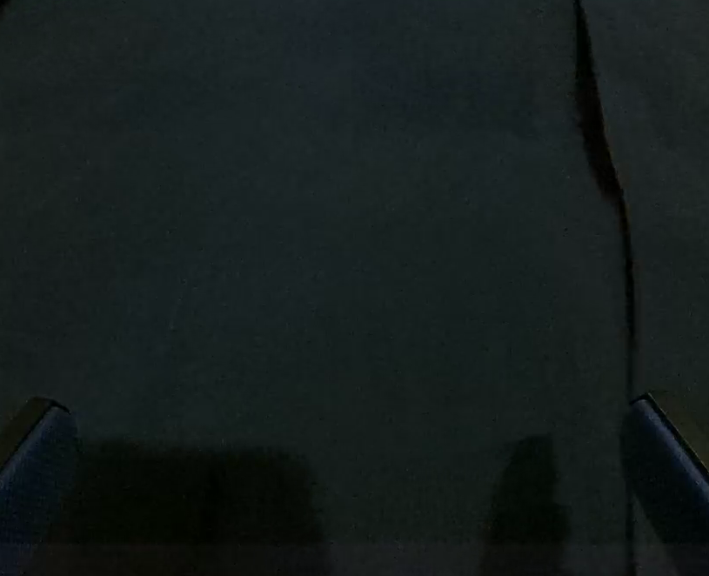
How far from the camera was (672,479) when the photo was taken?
0.272ft

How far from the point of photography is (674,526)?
81mm

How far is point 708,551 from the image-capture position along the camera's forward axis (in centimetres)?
6.9

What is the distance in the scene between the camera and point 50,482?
91 millimetres

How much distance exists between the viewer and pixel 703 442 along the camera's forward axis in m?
0.081

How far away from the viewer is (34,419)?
92 mm
